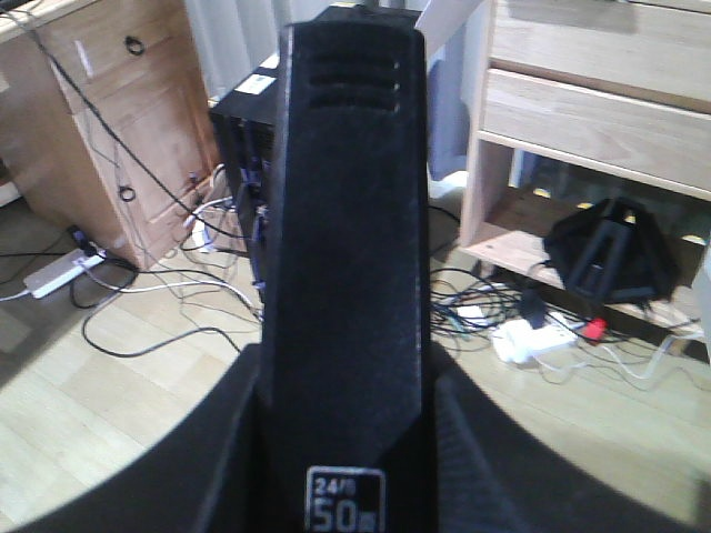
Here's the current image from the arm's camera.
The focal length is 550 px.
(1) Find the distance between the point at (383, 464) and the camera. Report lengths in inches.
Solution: 2.9
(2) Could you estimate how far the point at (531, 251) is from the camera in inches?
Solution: 53.2
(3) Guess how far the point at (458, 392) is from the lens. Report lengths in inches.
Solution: 3.6
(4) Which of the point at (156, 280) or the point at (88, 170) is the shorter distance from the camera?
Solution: point at (88, 170)
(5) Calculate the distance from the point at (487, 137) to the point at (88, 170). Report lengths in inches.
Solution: 36.3
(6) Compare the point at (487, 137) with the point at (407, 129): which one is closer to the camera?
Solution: point at (407, 129)
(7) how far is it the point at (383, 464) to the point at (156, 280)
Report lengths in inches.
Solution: 66.5
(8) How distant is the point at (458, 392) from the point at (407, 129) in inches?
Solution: 2.1
